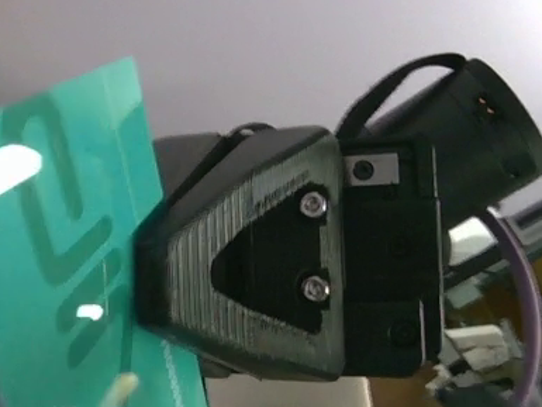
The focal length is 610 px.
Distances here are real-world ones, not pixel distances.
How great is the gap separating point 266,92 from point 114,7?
0.752ft

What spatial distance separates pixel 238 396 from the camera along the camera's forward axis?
0.622ft

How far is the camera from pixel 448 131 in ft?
0.773

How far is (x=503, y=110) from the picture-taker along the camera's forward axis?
0.231m

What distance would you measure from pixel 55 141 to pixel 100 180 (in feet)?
0.040

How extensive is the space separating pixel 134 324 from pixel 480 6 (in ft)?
2.615

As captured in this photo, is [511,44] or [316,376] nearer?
[316,376]

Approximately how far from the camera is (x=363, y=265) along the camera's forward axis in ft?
0.573

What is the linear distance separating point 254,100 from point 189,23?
0.135 metres

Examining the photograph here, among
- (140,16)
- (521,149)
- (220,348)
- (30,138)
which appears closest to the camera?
(30,138)

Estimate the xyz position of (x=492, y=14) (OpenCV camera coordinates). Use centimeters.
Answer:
(28.0, -24.1, 79.3)

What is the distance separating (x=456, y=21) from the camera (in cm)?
79.7

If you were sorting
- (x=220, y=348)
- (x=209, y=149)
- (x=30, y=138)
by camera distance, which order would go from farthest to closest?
1. (x=209, y=149)
2. (x=220, y=348)
3. (x=30, y=138)

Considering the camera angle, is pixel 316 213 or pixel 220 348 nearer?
pixel 220 348

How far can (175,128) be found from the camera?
84.8 centimetres

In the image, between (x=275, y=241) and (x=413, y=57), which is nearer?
(x=275, y=241)

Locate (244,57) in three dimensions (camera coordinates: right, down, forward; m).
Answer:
(-0.037, -0.196, 0.811)

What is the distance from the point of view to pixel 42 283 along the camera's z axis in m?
0.072

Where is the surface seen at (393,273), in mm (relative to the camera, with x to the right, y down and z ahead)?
(34, 19, 172)

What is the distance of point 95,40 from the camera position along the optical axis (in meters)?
0.794

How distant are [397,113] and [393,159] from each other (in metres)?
0.079

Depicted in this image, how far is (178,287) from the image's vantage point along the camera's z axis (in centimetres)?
9.8

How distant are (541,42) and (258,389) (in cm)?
75.9
